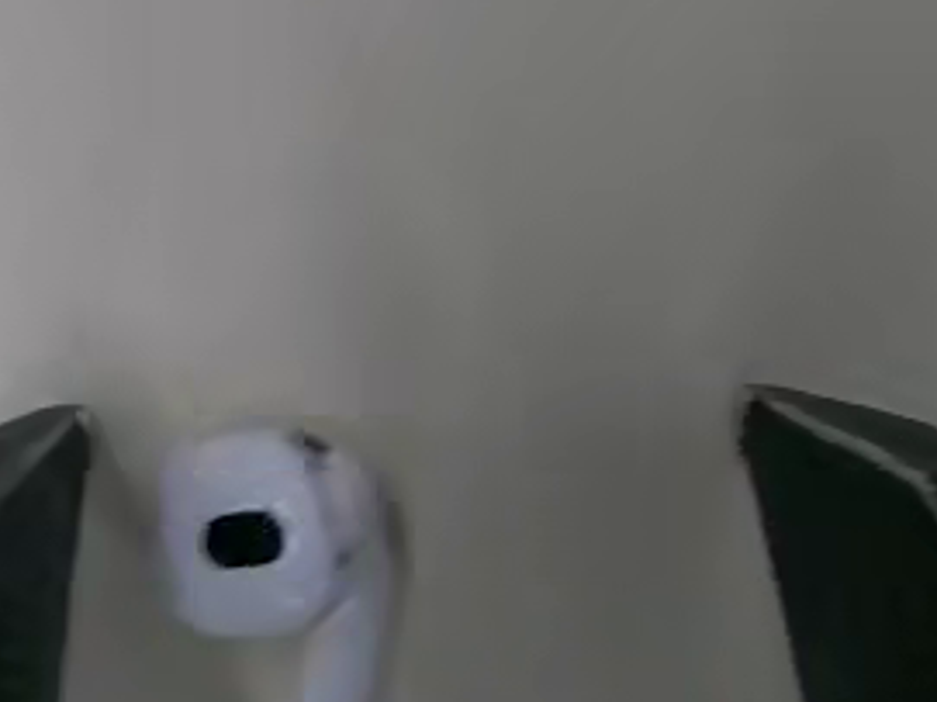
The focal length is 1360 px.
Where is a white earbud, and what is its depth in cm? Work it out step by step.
Pixel: (271, 513)
Endpoints: (178, 613), (392, 613)
Span in pixels = 392 - 178 = 214 px
Physical span ≈ 1.7 cm
Depth = focal length × physical span / span in pixels = 1360 × 1.7 / 214 = 10.8 cm
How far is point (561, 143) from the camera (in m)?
0.102
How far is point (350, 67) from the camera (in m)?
0.101
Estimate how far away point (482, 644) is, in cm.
11.1
